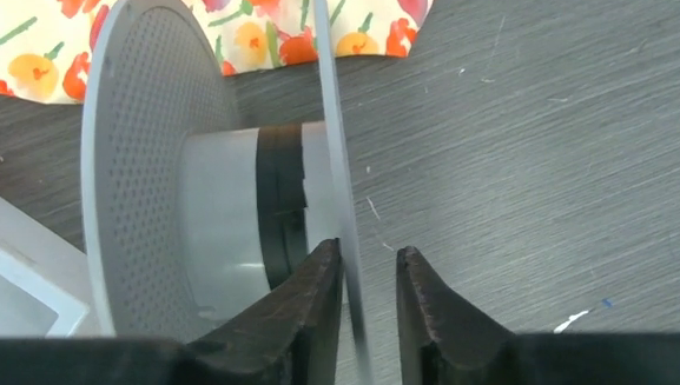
**Question:** Give an estimate of the distance between the spot at pixel (414, 363) and the spot at pixel (73, 279). [mm] Roughly is fine.
**Answer:** 241 mm

**Question:** Out of the spot at pixel (218, 213) and the spot at pixel (73, 279), which one is the farther away?
**Answer:** The spot at pixel (73, 279)

**Question:** The spot at pixel (123, 133) closer than 100 mm to the lens? Write 1 for yes and 0 for no.
**Answer:** 0

**Question:** Would you say the spot at pixel (154, 80) lies more than 100 mm from where the camera is? Write 1 for yes and 0 for no.
**Answer:** 1

**Question:** Now determine: the spot at pixel (457, 101) or the spot at pixel (414, 363), which is farther from the camera?
**Answer:** The spot at pixel (457, 101)

**Question:** Estimate how far from the lens the spot at pixel (216, 253) is. [mm] Roughly is fine.
**Answer:** 185 mm

**Question:** For the log: distance between the spot at pixel (218, 213) and the spot at pixel (123, 133), in mm? Roughly is fine.
**Answer:** 43 mm

